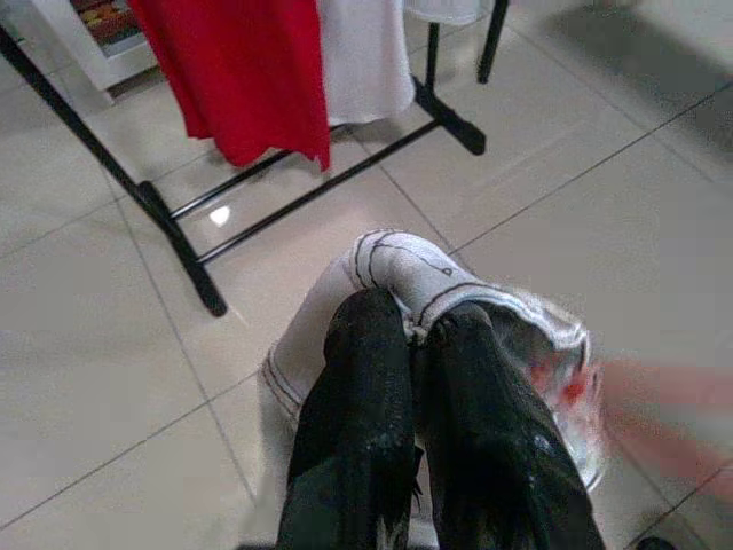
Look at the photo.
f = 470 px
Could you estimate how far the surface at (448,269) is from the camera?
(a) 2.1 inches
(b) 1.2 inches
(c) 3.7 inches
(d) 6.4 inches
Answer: (c)
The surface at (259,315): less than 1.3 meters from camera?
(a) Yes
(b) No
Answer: (a)
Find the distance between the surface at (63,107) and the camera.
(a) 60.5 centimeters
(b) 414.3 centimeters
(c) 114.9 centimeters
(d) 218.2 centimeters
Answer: (a)
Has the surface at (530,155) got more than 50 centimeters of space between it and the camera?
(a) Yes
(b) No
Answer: (a)
